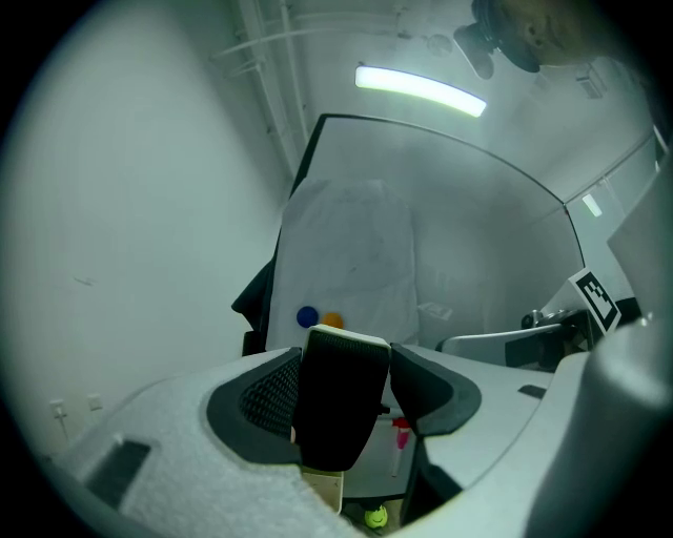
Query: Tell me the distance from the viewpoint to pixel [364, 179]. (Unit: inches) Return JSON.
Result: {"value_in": 11.0}
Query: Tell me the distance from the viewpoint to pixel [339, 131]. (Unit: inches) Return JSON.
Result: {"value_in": 12.8}
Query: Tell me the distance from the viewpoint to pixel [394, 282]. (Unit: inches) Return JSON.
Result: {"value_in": 8.8}
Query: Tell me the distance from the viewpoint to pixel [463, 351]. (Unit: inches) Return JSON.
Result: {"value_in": 3.7}
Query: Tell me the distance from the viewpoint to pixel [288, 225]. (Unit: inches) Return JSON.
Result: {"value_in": 9.5}
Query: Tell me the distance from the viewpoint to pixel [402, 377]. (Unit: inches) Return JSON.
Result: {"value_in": 3.6}
